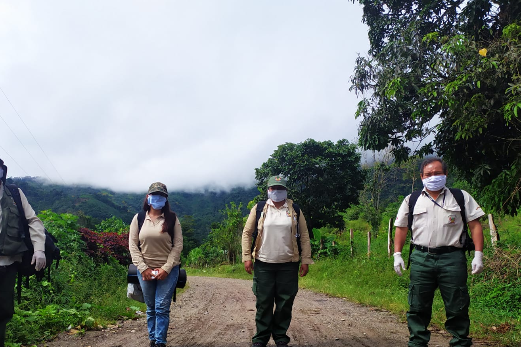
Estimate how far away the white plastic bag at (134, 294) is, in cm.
441.8
